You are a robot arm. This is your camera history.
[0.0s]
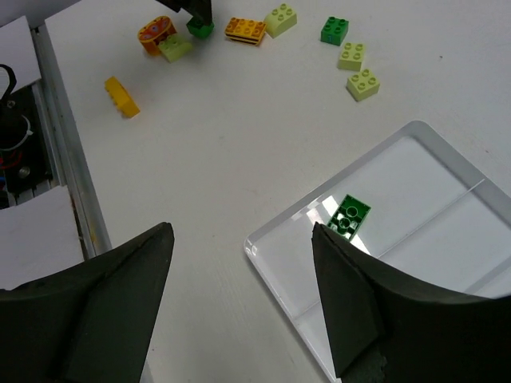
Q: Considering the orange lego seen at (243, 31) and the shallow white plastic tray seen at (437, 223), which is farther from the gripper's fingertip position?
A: The orange lego.
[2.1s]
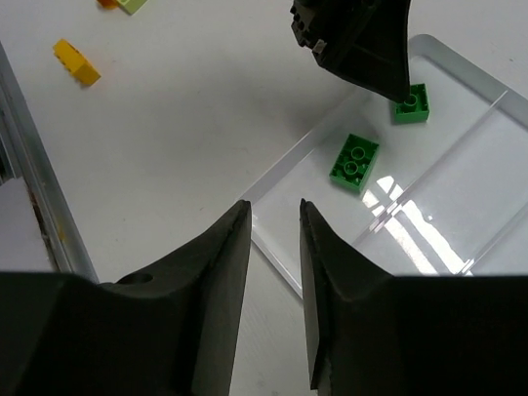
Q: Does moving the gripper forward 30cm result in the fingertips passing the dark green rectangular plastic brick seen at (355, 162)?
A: Yes.
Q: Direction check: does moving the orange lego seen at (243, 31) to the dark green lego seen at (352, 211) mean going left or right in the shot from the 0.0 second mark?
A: Right.
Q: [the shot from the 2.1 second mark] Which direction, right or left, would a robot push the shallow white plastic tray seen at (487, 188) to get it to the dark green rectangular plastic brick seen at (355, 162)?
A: Left.
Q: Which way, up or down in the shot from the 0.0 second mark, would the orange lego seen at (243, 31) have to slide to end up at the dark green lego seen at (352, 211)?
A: Down.
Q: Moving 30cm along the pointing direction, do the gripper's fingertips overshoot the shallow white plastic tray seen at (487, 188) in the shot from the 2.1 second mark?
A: Yes.
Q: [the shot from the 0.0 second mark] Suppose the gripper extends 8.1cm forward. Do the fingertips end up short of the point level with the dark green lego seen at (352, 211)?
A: Yes.
